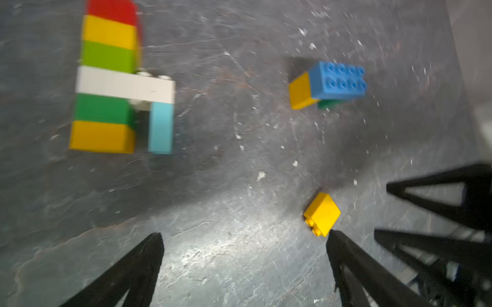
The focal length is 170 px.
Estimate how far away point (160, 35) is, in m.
0.179
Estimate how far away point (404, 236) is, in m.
0.150
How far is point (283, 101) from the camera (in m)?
0.228
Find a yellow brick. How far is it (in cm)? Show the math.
Location: (321, 214)
Edge pixels: (312, 228), (332, 200)
Size in the image = √((332 - 312)² + (228 - 200)²) = 34 px
Actual size ≈ 4.3 cm
Depth = focal length · actual size / size in the image = 170 · 4.3 / 34 = 21.5 cm
